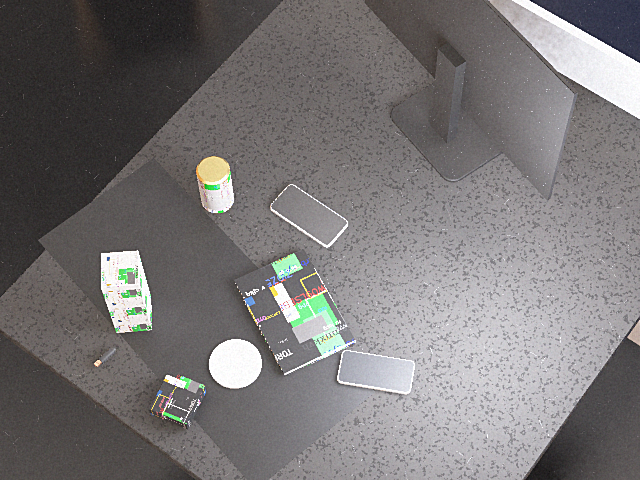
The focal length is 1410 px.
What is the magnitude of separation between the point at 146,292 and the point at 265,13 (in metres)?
1.720

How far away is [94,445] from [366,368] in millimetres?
1149

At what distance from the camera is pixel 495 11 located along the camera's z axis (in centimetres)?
247.1

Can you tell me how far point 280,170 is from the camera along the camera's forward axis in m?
2.891

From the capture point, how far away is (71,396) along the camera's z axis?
3634 mm

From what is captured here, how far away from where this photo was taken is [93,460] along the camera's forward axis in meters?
3.551

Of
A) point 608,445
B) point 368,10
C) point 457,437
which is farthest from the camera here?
point 608,445

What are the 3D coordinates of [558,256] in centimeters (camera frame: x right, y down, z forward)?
(47.2, 3.3, 278.8)

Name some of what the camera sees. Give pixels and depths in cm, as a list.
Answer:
- coaster (235, 363): 268.5 cm
- monitor (480, 84): 267.9 cm

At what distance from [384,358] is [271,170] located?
1.572 feet

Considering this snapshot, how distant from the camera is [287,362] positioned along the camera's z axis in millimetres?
2673

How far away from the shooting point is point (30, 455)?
11.680 feet

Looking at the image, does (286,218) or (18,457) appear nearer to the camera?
(286,218)

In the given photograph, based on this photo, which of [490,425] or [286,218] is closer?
[490,425]

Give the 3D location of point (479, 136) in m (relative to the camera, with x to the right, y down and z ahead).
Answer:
(0.330, -0.214, 2.911)

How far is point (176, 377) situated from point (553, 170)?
2.636 feet

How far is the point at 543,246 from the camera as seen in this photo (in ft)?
9.182

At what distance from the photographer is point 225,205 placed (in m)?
2.824
